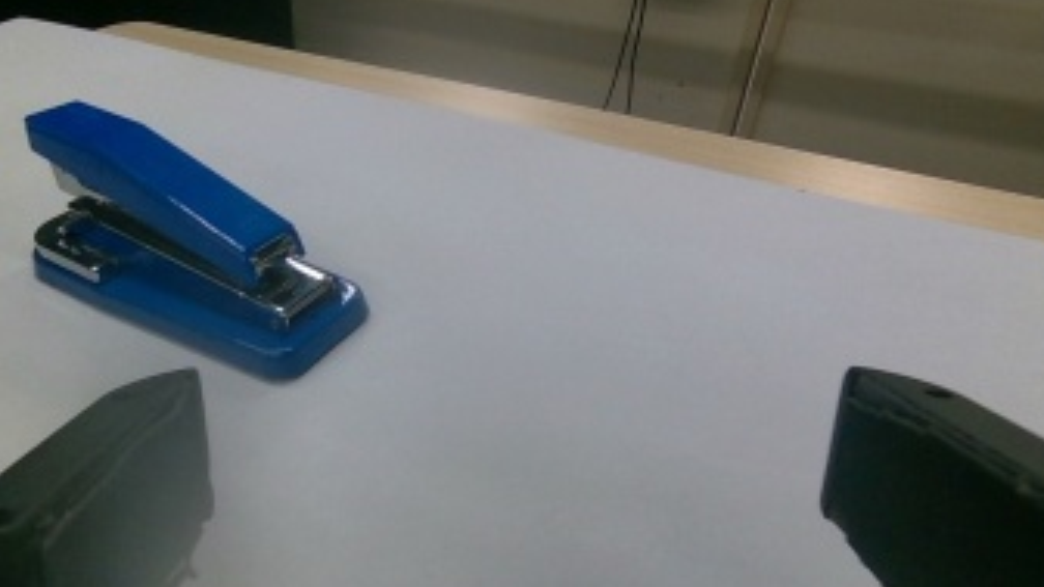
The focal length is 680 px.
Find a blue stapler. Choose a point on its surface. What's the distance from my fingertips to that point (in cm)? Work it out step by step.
Where the fingertips would meet: pixel (509, 389), depth ≈ 11.2 cm
Blue stapler: pixel (166, 246), depth ≈ 23.4 cm
Forward = object depth − fingertip depth = 23.4 − 11.2 = 12.2 cm
Right of the fingertips ≈ -10.9 cm
Down from the fingertips ≈ -4.2 cm
Total distance = √(forward² + right² + down²) = √(12.2² + (-10.9)² + (-4.2)²) = 16.9 cm
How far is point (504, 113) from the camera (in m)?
0.45
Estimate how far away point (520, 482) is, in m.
0.19
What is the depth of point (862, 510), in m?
0.09
